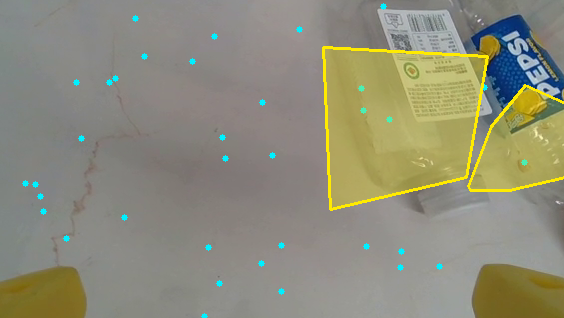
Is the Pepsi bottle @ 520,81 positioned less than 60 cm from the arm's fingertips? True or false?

True

